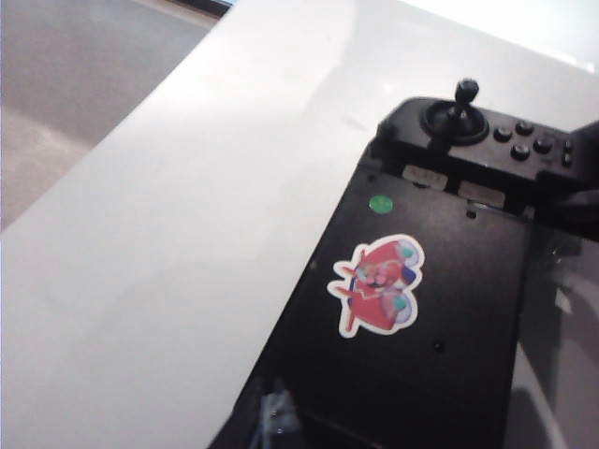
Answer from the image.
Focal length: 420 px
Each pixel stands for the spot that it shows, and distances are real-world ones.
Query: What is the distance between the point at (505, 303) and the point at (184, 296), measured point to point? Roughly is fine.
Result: 13 cm.
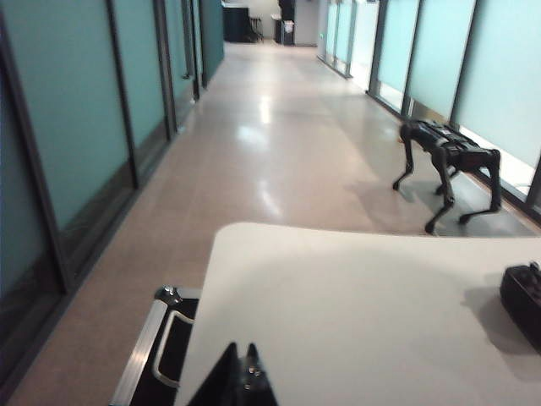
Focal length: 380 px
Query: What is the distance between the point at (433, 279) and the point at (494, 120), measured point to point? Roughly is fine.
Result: 247 cm.
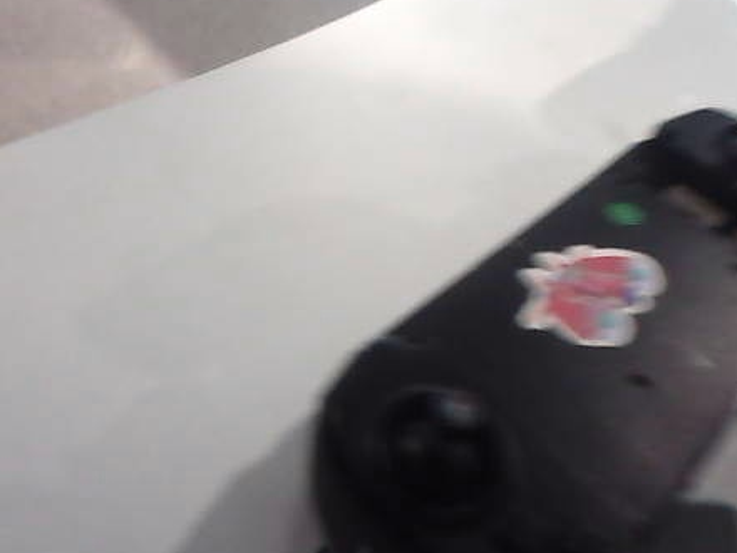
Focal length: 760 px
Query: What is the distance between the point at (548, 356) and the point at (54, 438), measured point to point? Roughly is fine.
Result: 13 cm.
